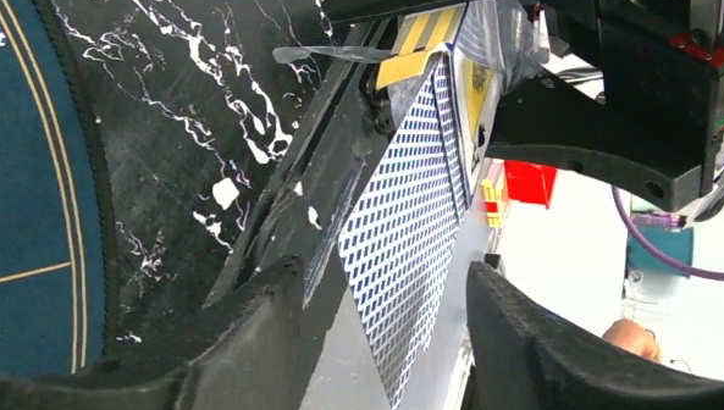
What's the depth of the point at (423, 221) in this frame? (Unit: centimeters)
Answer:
15.0 centimeters.
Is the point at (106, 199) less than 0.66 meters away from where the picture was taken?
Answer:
Yes.
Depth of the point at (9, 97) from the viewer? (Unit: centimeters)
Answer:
22.4 centimeters.
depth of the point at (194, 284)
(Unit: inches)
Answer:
13.0 inches.
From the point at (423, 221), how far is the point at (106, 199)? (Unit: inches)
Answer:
7.3 inches.
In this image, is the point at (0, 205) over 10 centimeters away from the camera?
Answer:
Yes.
